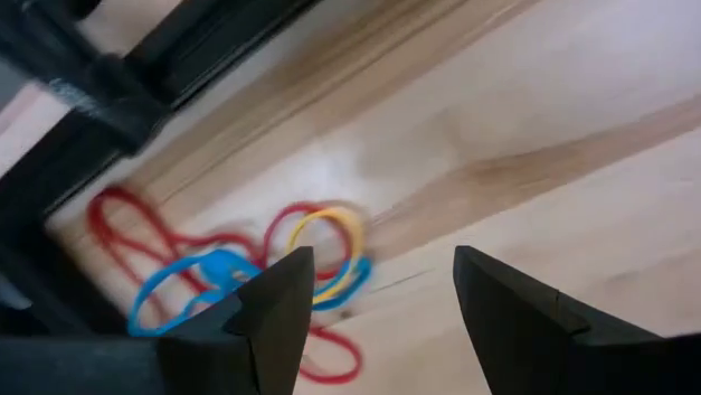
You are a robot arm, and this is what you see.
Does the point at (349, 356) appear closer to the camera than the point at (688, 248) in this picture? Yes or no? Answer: no
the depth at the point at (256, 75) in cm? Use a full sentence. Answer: From where the picture was taken, the point at (256, 75) is about 12.9 cm away.
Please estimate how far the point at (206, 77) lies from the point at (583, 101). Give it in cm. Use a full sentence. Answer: The point at (206, 77) and the point at (583, 101) are 12.3 cm apart.
